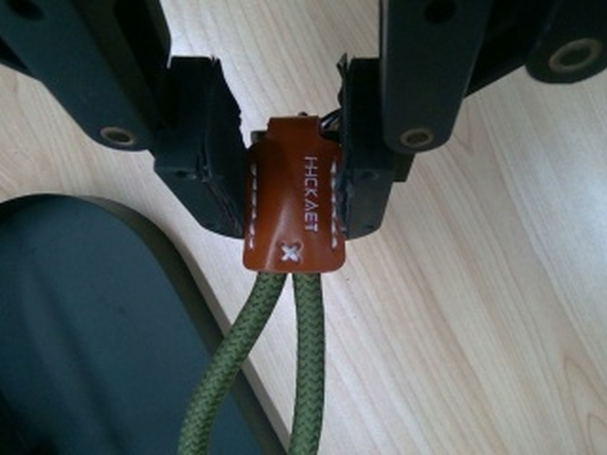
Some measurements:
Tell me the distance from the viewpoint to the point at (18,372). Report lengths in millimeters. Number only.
276
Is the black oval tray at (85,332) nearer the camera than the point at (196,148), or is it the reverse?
point at (196,148)
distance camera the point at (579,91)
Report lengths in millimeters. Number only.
231
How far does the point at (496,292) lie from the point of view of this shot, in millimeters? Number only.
244
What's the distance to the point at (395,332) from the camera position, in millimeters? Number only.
252
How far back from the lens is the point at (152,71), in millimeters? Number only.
72
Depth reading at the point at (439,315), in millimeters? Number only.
248
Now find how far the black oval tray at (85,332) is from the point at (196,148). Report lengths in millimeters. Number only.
242
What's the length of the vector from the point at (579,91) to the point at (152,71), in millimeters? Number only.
252
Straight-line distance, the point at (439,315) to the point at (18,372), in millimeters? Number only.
272
